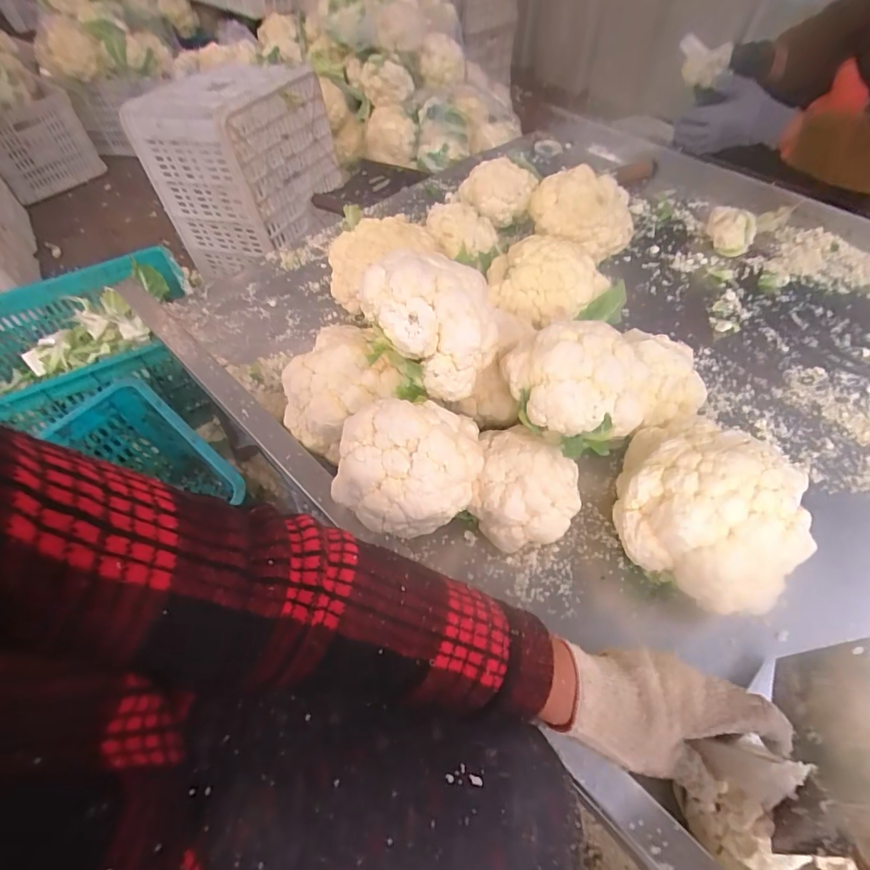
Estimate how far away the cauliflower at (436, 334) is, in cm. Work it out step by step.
Endpoints: (436, 252), (435, 399)
Real size ≈ 15.1 cm
Size in pixels = √((436 − 435)² + (399 − 252)²) = 147 px
Focal length ≈ 460 px
Depth = focal length × real size ÷ size in pixels = 460 × 15.1 ÷ 147 = 47.3 cm
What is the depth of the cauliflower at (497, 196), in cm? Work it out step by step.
Endpoints: (470, 171), (526, 211)
Real size ≈ 12.6 cm
Size in pixels = √((526 − 470)² + (211 − 171)²) = 69 px
Depth = focal length × real size ÷ size in pixels = 460 × 12.6 ÷ 69 = 84.0 cm
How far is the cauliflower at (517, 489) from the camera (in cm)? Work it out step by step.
Endpoints: (518, 425), (518, 551)
Real size ≈ 13.9 cm
Size in pixels = 551 − 425 = 126 px
Depth = focal length × real size ÷ size in pixels = 460 × 13.9 ÷ 126 = 50.7 cm
